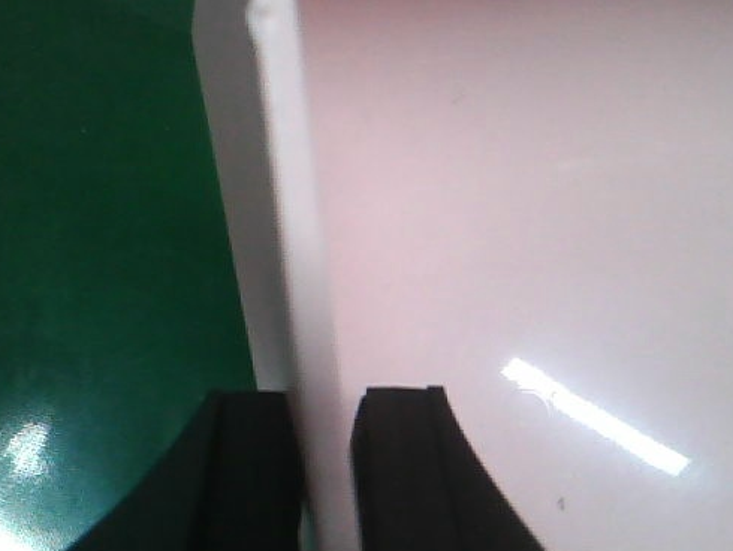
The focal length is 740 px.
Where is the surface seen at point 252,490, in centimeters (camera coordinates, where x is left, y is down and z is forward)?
(1.3, 2.5, 8.7)

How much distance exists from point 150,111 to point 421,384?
11.63 inches

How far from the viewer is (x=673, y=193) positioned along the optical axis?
0.239 metres

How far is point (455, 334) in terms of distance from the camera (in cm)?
21.1

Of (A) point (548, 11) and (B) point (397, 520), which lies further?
(A) point (548, 11)

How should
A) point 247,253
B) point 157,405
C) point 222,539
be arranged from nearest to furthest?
point 222,539, point 247,253, point 157,405

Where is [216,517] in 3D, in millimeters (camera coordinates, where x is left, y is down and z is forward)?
(17, 27, 82)

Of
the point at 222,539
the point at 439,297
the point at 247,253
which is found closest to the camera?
the point at 222,539

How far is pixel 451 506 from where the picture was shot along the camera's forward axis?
8.3 cm

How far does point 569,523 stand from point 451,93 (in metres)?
0.126

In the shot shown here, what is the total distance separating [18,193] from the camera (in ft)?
1.286

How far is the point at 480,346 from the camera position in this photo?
21.3cm

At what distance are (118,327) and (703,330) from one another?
0.276m

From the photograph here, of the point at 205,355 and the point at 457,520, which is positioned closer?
the point at 457,520

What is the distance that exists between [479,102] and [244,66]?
0.128m

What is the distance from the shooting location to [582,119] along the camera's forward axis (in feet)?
0.766

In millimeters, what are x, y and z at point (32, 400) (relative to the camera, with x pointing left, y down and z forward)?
(165, 62, 360)

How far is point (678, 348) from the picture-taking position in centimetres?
22.8

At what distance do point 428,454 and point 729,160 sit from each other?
7.79 inches

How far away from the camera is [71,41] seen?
0.430 metres

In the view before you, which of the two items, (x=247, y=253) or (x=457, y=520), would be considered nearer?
(x=457, y=520)

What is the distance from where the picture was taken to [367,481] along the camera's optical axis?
8.6 cm

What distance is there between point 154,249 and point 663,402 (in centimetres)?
27.4
